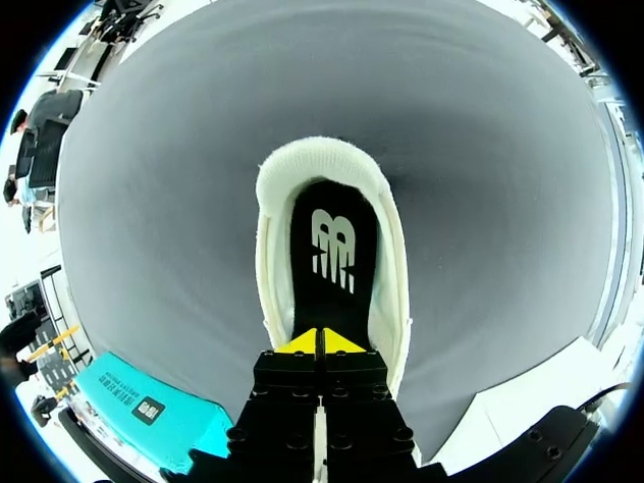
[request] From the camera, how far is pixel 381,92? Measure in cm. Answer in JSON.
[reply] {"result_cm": 15.8}
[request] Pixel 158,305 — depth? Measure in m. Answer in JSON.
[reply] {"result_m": 0.220}
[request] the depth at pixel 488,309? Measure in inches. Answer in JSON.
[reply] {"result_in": 7.1}
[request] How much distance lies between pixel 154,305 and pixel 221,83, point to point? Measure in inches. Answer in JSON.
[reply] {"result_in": 11.5}
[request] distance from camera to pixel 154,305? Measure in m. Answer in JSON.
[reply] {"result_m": 0.221}
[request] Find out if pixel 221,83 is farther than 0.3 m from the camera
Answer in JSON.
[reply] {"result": false}
